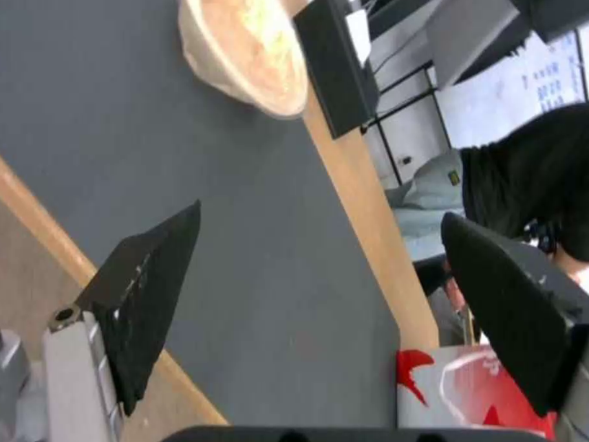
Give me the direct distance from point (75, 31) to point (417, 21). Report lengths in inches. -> 107.5 inches.
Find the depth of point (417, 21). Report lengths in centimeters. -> 249.9 centimeters.
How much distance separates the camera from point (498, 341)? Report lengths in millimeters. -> 95 millimeters.
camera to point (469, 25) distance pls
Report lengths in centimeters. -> 157.5 centimeters.
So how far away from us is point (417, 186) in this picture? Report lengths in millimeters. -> 1459 millimeters.
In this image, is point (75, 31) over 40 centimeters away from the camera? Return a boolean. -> False
